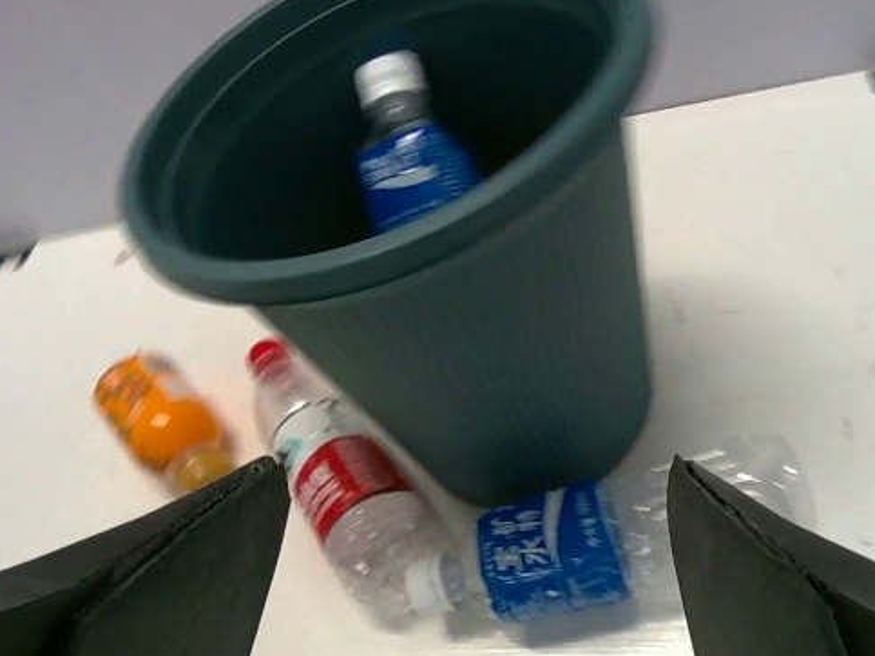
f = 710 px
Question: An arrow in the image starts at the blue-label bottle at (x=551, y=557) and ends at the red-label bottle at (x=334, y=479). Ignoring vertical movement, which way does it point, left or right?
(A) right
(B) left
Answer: (B) left

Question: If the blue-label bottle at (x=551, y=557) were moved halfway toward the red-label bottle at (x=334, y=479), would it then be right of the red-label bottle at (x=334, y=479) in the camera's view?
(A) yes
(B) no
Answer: (A) yes

